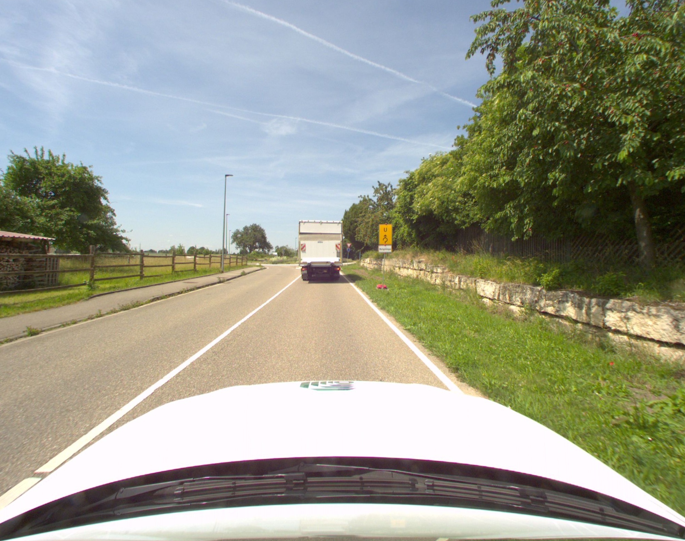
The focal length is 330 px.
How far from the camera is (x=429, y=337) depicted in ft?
20.3

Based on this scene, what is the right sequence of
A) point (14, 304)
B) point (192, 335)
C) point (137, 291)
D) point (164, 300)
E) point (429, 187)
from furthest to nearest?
point (429, 187) → point (137, 291) → point (164, 300) → point (14, 304) → point (192, 335)

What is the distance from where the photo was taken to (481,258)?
13372 mm

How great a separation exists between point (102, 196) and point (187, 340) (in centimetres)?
2220

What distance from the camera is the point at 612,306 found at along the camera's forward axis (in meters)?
5.93

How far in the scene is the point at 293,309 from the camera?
9815 mm

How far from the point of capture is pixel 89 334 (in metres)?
6.37

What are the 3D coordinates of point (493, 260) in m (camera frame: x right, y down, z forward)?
(5.71, -0.38, 13.01)

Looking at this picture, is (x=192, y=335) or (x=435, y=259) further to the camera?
(x=435, y=259)

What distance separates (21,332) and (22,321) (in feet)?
4.23

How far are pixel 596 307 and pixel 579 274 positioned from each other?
165 cm

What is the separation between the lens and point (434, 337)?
245 inches

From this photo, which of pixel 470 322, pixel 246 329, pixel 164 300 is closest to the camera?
pixel 246 329

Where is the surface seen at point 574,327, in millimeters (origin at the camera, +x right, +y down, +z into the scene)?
(4126, 999, 6243)

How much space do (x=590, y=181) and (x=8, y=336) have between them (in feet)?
36.6

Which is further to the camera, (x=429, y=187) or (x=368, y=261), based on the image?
(x=368, y=261)

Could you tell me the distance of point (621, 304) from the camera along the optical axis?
5732 mm

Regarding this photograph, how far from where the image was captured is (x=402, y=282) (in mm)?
18234

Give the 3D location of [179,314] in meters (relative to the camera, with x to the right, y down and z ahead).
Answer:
(-4.42, 1.17, 8.76)

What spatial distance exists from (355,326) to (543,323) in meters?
3.87

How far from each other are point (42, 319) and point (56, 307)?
1.79 meters

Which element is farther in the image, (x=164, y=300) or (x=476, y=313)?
(x=164, y=300)

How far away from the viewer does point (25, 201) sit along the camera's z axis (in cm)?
1776
